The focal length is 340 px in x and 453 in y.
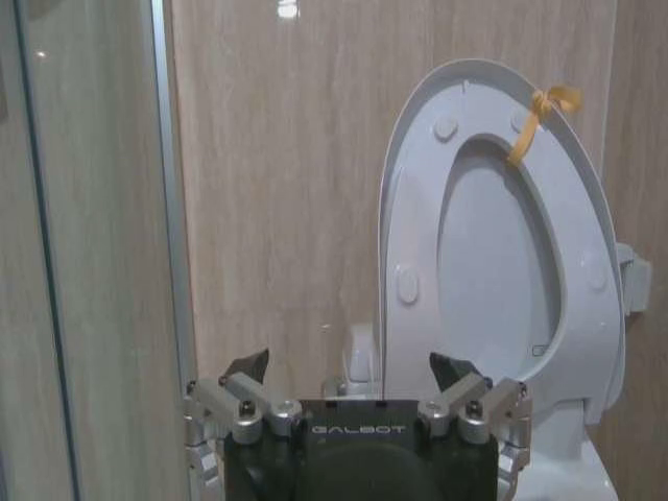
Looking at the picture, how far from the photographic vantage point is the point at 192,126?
780mm

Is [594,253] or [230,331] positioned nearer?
[594,253]

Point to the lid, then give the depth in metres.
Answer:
(490, 271), 0.583 metres

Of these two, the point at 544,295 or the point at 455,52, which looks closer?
the point at 544,295

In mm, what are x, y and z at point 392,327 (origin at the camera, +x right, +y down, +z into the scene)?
(84, 77, 490)

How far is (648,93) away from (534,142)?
0.466 metres

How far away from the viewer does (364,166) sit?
820mm

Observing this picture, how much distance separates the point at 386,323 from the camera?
48.7 cm

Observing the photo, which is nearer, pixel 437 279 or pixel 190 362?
pixel 437 279

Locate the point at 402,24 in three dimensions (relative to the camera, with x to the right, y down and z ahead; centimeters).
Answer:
(16.1, -41.9, 80.1)

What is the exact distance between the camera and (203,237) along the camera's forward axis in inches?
31.33

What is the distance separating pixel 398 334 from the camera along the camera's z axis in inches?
19.35

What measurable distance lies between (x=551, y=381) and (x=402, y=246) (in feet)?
0.907

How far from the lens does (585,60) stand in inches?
32.27

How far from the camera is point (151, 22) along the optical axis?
0.704 m

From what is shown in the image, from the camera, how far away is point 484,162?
0.583m

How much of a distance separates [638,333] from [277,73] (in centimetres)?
98.0
